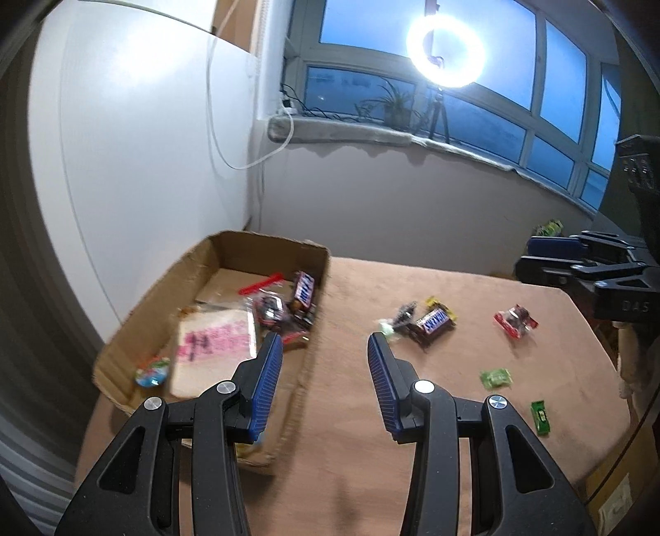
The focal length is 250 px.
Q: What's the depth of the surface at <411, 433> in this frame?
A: Approx. 6.3 centimeters
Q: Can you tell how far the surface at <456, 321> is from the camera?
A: Approx. 32.1 centimeters
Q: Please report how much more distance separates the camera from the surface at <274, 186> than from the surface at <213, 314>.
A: Approx. 51.9 centimeters
